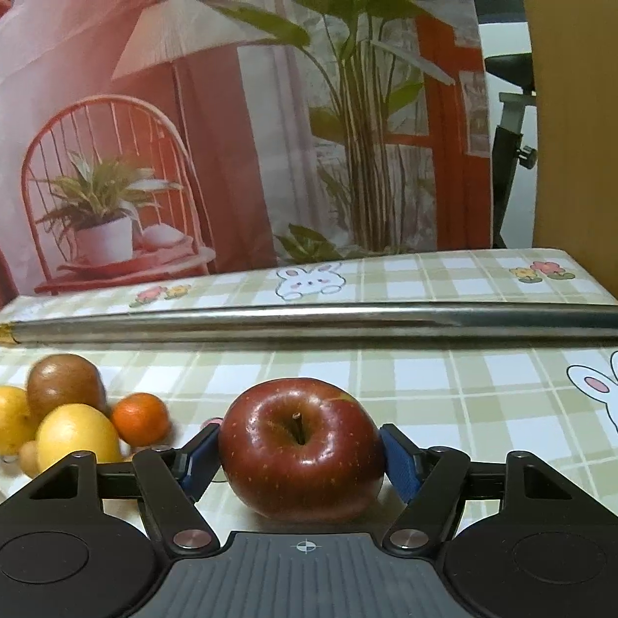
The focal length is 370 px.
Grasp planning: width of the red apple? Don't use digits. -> Two inches
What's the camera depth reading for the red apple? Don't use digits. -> Five inches
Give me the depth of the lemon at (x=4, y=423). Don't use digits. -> Eight inches
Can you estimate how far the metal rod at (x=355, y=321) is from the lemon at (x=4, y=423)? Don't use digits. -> Eleven inches
